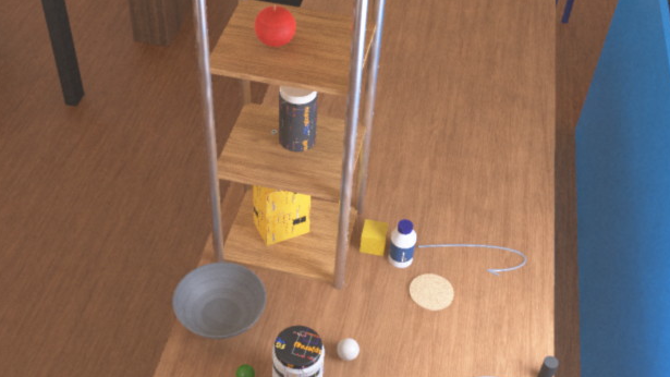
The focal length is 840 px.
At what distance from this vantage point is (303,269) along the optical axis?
165.7 centimetres

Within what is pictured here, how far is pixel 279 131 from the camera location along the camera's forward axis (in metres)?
1.535

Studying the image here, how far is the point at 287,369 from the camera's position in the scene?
1388 millimetres

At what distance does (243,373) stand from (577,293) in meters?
1.315

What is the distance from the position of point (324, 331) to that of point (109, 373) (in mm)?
868

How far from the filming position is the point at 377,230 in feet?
5.542

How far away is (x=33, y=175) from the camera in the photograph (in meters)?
2.678

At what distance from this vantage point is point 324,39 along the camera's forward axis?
4.587 ft

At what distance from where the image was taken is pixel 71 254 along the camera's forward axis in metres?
2.459

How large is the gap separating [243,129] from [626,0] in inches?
55.93

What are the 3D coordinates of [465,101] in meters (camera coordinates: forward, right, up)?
(2.067, 0.322, 0.214)

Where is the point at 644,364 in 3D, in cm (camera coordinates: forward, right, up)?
(170.9, 62.8, -35.7)

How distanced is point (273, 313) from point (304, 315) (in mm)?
58

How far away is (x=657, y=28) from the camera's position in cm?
205.4
